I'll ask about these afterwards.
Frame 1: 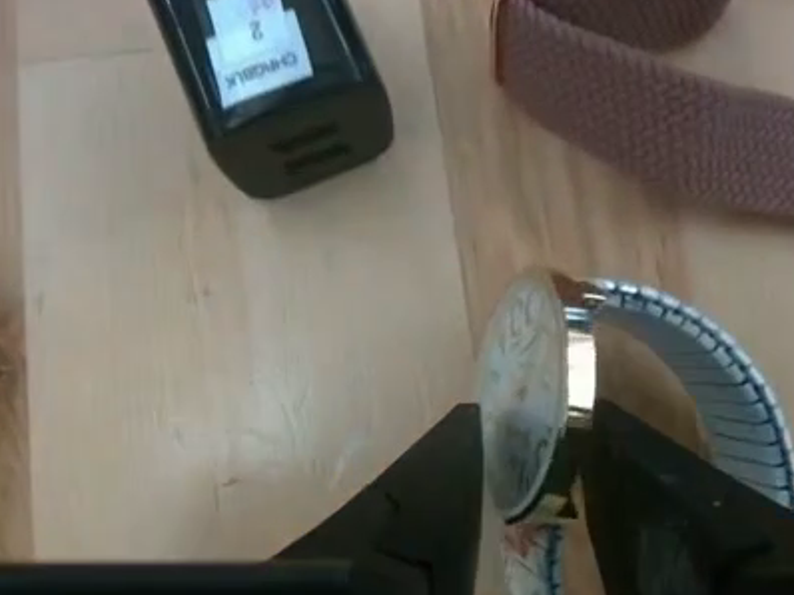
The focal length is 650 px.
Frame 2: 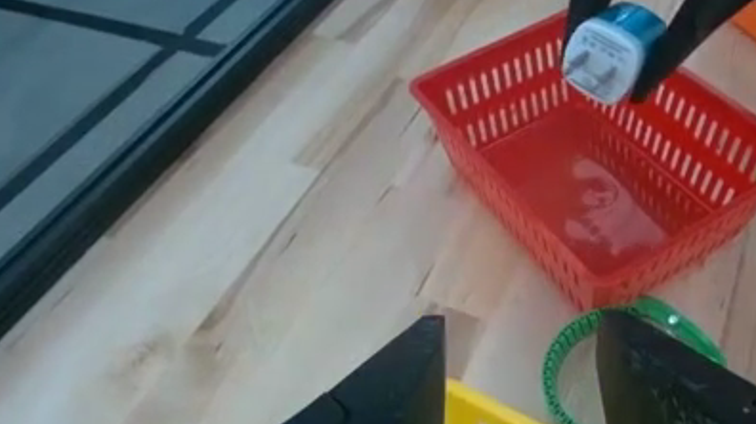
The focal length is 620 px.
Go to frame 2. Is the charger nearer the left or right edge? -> Right.
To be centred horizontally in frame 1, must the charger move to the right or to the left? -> Right.
